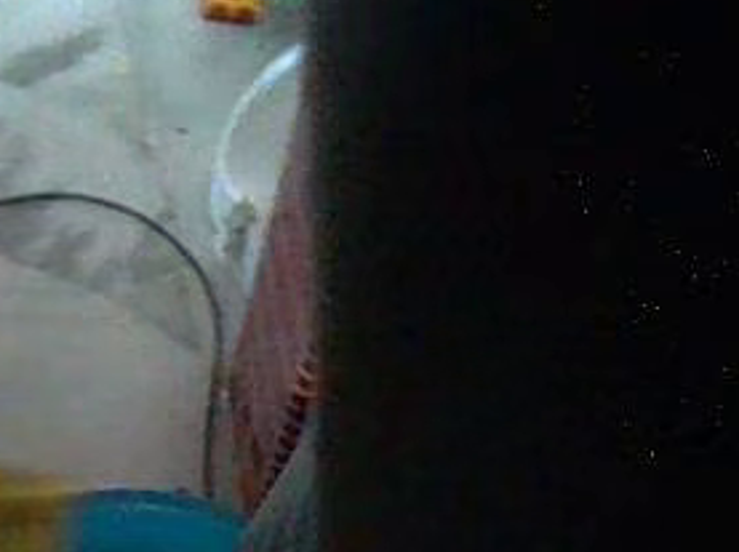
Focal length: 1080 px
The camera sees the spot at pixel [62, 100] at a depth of 46.9 inches.
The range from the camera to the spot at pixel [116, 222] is 43.1 inches.
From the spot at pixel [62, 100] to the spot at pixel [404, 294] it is 47.2 inches.
